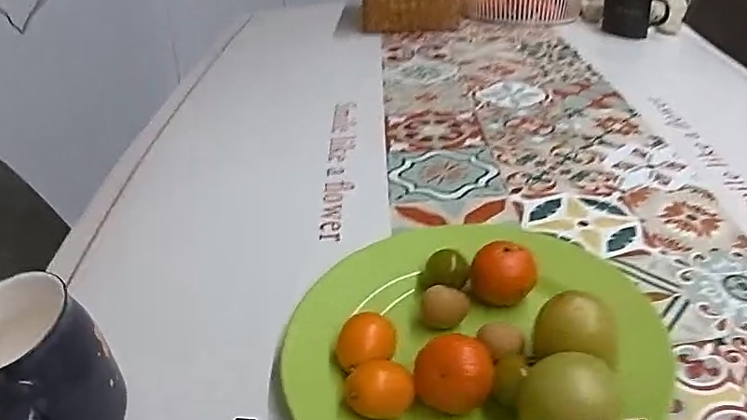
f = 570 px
For the big mandarin at pixel [454, 368], the width is 3.9 centimeters.
Between the big mandarin at pixel [454, 368] and the black mug at pixel [45, 380], the distance is 20.2 centimeters.
